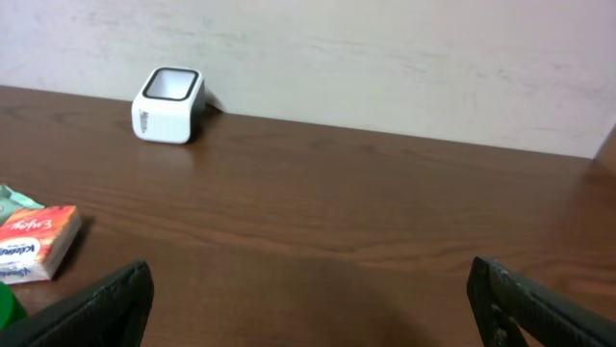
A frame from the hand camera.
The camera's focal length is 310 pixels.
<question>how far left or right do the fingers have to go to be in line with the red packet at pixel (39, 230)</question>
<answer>left 23.1 centimetres</answer>
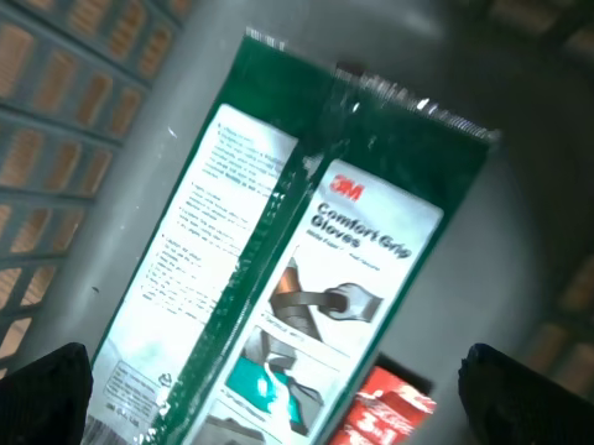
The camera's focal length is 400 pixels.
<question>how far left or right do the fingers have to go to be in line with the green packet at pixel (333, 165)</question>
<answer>right 3.1 centimetres</answer>
